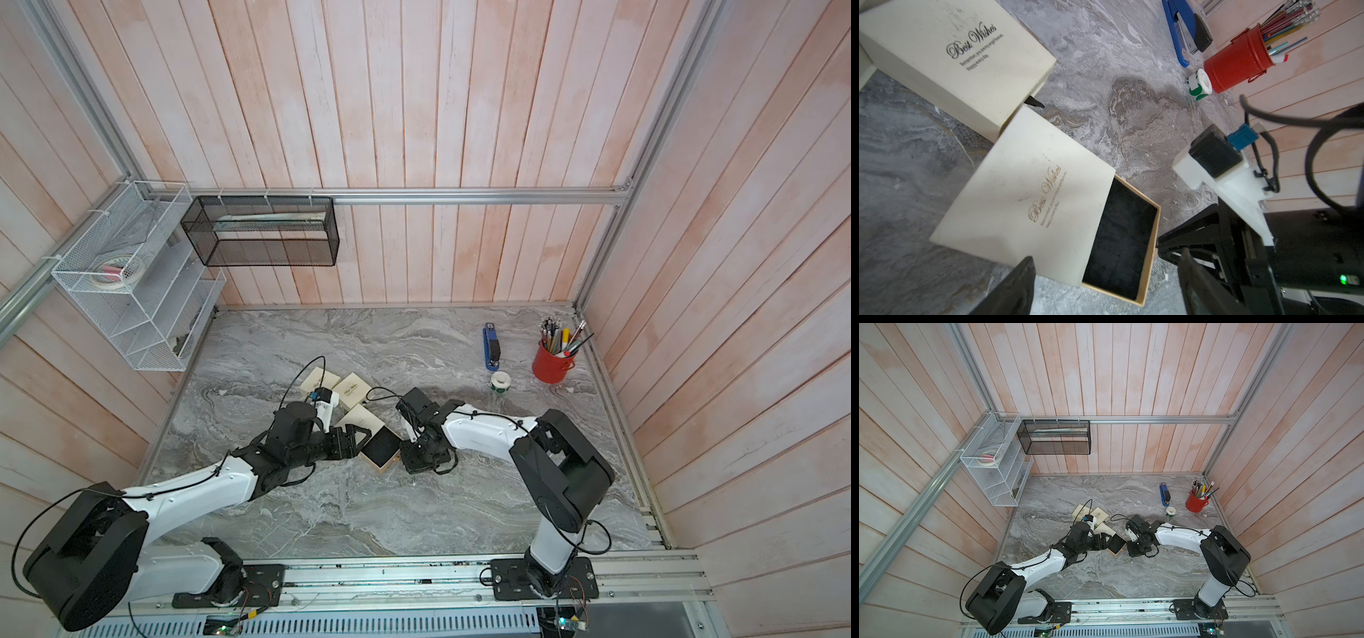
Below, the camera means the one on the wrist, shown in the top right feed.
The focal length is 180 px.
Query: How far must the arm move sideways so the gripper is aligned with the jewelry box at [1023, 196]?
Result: Left by 0.053 m
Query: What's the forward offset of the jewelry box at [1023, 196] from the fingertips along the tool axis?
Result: Approx. 0.029 m
